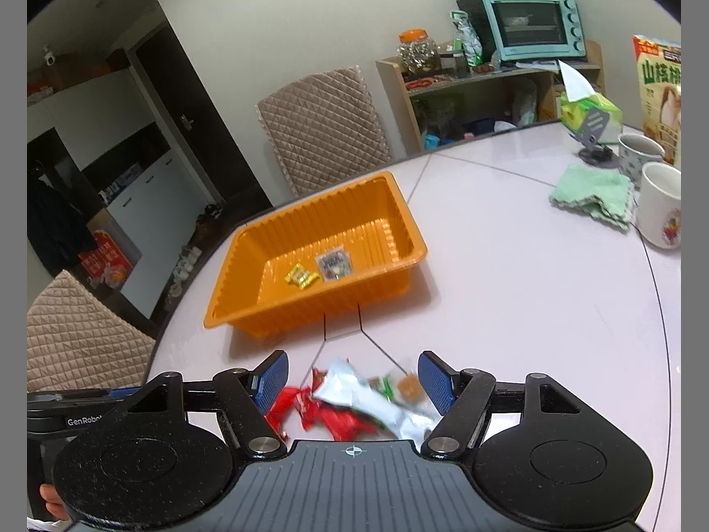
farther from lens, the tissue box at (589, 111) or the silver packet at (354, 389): The tissue box
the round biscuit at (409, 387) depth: 256 millimetres
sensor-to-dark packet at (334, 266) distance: 396 millimetres
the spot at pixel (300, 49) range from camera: 1015 millimetres
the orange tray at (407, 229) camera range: 329 millimetres
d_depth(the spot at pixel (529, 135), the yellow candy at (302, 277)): 98 millimetres
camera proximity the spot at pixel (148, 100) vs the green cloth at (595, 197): The green cloth at (595, 197)
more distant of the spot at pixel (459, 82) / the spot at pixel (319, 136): The spot at pixel (319, 136)
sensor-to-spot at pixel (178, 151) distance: 2548 millimetres
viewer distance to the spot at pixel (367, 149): 1132 millimetres
